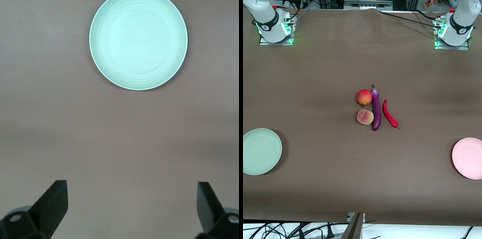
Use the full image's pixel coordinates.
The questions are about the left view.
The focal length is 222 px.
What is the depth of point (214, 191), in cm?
60.1
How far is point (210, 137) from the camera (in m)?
0.575
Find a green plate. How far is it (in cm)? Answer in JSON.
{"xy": [139, 39], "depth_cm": 53.0}
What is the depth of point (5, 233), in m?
0.096
